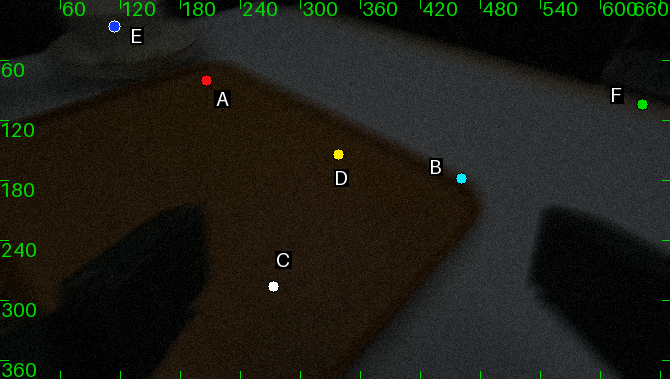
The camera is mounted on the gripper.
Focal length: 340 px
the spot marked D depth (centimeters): 30.5
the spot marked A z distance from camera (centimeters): 41.7
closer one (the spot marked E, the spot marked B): spot marked B
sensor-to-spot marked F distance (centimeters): 39.0
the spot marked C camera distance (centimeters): 20.6
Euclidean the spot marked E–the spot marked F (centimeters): 60.8
